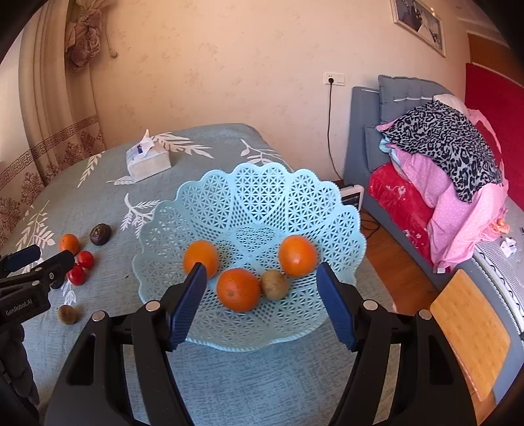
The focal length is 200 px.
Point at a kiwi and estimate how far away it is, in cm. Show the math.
Pixel: (274, 284)
Opposite edges: (271, 269), (278, 300)
Apparent span = sqrt((278 - 271)**2 + (300 - 269)**2) = 32 px
Physical span ~ 2.8 cm
Distance from the camera = focal length * physical span / apparent span = 200 * 2.8 / 32 = 17.5 cm
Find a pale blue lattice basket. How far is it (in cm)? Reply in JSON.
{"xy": [252, 177], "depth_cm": 26.3}
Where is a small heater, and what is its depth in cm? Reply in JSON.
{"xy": [352, 193], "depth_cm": 127.4}
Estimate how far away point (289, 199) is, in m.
0.25
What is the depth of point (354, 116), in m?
1.25
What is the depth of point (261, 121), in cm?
117.9
